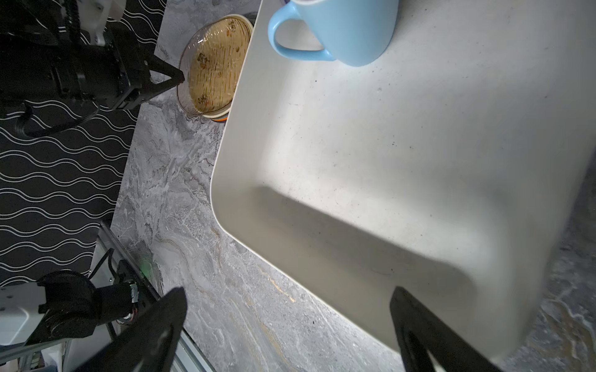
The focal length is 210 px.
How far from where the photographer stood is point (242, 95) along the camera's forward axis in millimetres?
236

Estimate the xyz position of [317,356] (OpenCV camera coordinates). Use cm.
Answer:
(3.3, 17.7, 22.4)

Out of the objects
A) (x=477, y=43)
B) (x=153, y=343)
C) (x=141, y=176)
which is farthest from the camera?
(x=141, y=176)

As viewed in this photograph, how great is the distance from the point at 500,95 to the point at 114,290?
625mm

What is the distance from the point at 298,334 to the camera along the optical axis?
0.239 meters

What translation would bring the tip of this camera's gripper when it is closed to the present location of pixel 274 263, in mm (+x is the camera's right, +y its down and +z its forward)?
(-10, 16, 84)

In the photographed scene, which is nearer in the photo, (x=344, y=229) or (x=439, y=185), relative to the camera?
(x=439, y=185)

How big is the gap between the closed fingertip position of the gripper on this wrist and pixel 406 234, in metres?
0.145

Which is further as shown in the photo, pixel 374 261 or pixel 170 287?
pixel 170 287

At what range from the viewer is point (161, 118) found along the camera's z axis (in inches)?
19.49

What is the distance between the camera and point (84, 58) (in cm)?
23.7

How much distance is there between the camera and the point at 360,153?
22.2 centimetres

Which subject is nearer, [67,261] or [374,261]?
[374,261]

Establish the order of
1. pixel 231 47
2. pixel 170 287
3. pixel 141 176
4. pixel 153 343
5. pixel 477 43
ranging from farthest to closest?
pixel 141 176
pixel 170 287
pixel 231 47
pixel 477 43
pixel 153 343

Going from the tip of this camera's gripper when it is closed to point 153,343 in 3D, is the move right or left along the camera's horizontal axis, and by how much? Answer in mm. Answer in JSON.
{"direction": "left", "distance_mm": 46}

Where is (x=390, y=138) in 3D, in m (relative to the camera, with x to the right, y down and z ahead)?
(0.102, -0.039, 0.207)

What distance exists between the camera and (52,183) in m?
0.528

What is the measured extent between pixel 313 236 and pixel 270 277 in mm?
85

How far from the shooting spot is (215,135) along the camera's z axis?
37.2 cm

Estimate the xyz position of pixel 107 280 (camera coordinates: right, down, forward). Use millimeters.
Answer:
(-460, 240, 533)

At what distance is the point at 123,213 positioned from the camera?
1.797 feet

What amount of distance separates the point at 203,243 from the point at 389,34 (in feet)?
1.204

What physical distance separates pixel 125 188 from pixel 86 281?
23.7cm

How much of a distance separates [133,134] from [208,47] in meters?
0.371

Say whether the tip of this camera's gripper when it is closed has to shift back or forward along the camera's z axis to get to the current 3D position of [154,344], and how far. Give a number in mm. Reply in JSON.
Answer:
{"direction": "back", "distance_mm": 20}

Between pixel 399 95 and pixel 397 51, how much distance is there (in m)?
0.046

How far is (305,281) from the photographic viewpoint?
0.539ft
